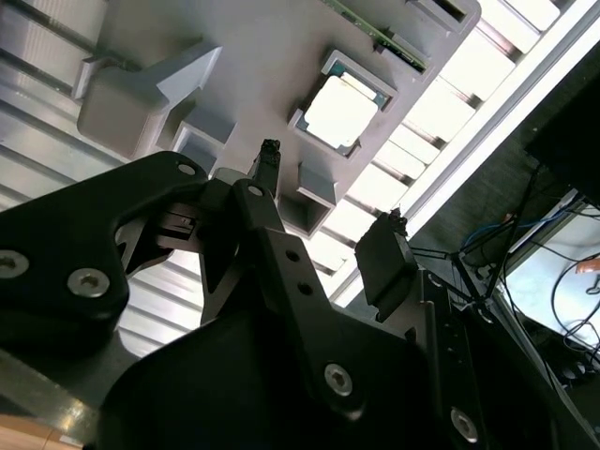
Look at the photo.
Is the spot at pixel (476, 262) less than 40in from the camera? no
I need to know: is the spot at pixel (380, 283) nearer the camera than the spot at pixel (255, 191) is? no
Is the spot at pixel (360, 180) nearer the camera than the spot at pixel (577, 399), or is it the reverse? Tell me briefly. Going with the spot at pixel (360, 180).
Looking at this photo, is the spot at pixel (54, 99) or the spot at pixel (288, 21) farther from where the picture was taken? Answer in a sentence. The spot at pixel (54, 99) is farther.
Determine the distance from the spot at pixel (577, 399) to the spot at pixel (54, 99). Tell me briefly. Estimated: 85.9in.
